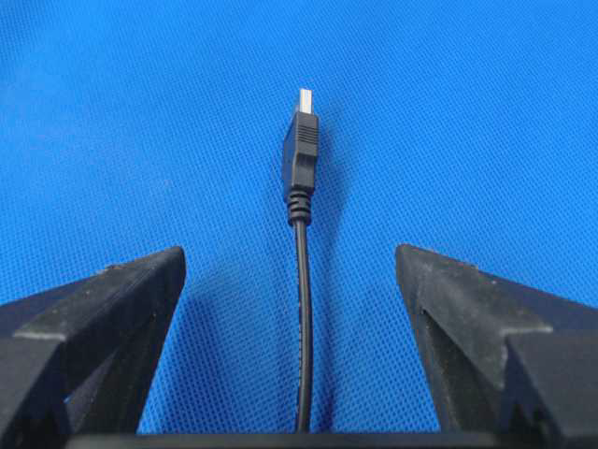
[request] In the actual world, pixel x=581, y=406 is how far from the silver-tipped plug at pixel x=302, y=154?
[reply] 11.5 cm.
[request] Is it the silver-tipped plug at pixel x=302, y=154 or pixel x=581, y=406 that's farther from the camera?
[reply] The silver-tipped plug at pixel x=302, y=154.
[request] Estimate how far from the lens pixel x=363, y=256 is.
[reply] 18.0 cm.
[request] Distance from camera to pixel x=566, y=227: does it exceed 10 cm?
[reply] Yes.
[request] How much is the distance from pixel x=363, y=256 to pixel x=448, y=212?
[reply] 2.9 cm.
